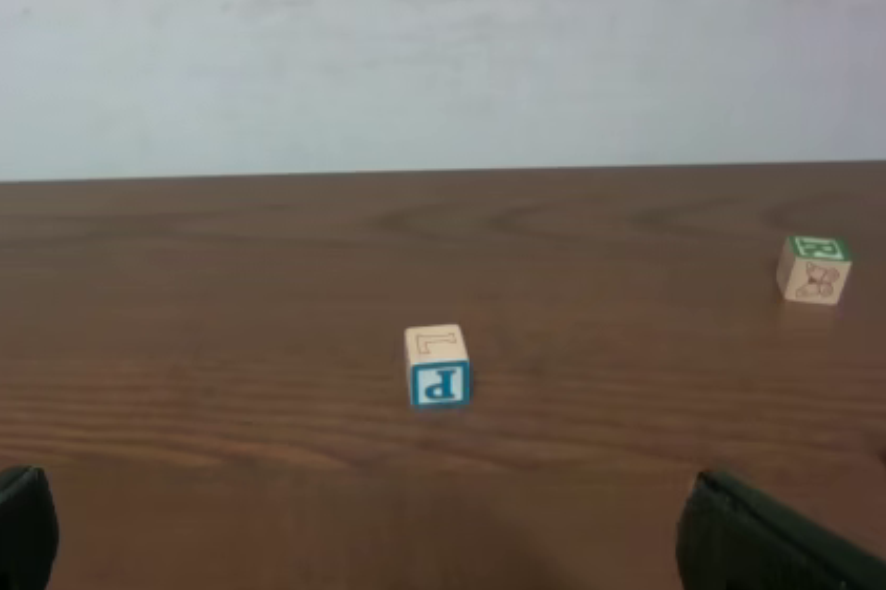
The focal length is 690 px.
**Question:** What's the camera depth reading for the blue-lettered block? (Unit: millimeters)
**Answer:** Approximately 348mm.

**Question:** How wide is the blue-lettered block, so I know how far to open the claw? (Unit: millimeters)
**Answer:** Approximately 30mm.

